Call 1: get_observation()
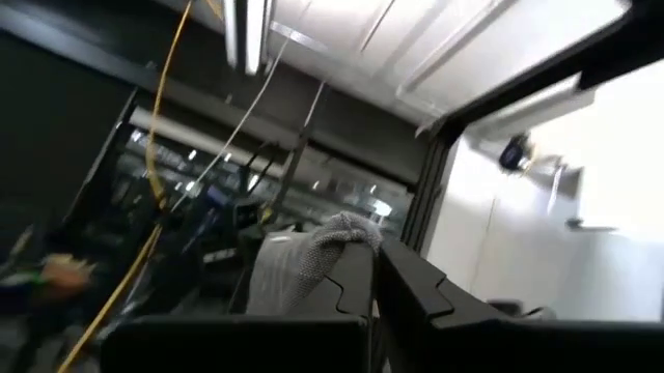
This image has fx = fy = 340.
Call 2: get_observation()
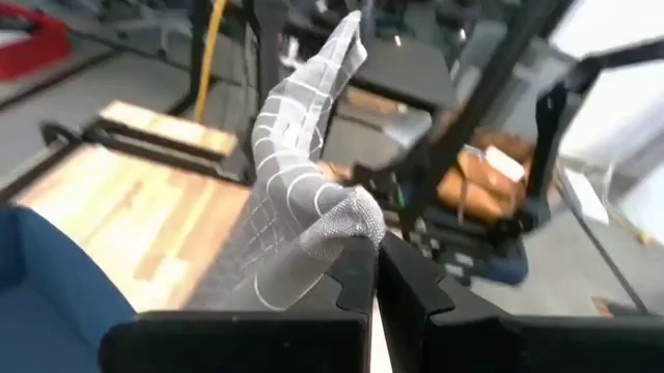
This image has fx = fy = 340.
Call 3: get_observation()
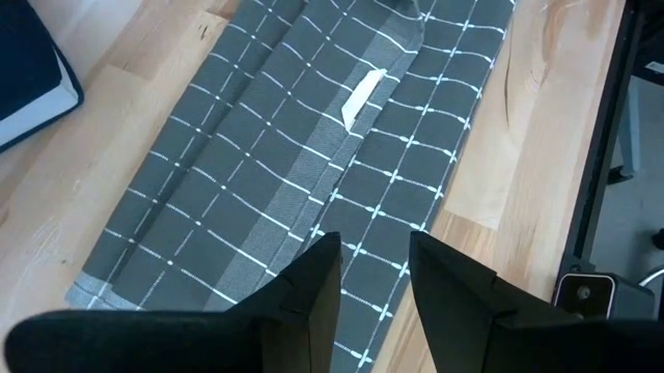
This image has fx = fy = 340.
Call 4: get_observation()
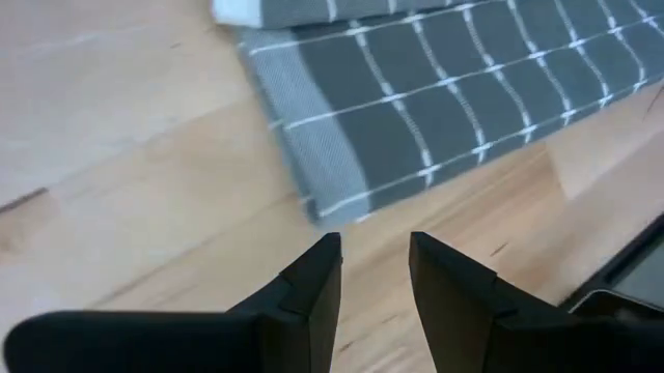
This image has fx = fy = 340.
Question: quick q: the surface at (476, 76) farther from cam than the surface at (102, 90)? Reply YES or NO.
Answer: YES.

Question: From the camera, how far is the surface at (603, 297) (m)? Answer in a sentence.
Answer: It's roughly 0.20m from the lens.

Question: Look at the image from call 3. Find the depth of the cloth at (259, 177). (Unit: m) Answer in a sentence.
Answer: It's roughly 0.26m from the lens.

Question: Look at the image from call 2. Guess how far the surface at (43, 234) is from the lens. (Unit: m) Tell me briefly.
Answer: Depth: 0.42m.

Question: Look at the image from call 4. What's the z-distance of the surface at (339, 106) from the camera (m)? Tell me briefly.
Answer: Roughly 0.15m.

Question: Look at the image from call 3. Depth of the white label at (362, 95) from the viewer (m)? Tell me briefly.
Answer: 0.28m.

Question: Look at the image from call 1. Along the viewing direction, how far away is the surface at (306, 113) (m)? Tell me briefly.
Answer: About 3.69m.

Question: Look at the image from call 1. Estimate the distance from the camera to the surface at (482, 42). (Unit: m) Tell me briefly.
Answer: 2.38m.

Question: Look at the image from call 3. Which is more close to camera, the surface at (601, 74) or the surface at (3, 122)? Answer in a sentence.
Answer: The surface at (3, 122) is nearer the lens.

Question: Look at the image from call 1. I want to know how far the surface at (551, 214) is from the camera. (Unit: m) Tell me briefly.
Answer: 3.04m or so.

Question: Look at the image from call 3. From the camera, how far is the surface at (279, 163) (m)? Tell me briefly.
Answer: Somewhere near 0.26m.

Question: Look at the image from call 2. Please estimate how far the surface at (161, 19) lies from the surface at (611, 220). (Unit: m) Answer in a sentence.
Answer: I get 4.11m.

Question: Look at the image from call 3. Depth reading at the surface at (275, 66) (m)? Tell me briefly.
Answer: Estimated at 0.28m.

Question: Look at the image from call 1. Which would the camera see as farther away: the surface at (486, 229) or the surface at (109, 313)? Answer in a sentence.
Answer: The surface at (486, 229), it's more distant.

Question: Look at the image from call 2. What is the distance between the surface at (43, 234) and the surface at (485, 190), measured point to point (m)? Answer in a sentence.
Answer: That's roughly 1.23m.

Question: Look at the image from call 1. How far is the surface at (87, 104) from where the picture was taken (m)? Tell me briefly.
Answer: Looks like 2.94m.

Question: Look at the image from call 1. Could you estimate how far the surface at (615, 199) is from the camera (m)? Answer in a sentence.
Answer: It's roughly 2.39m from the lens.

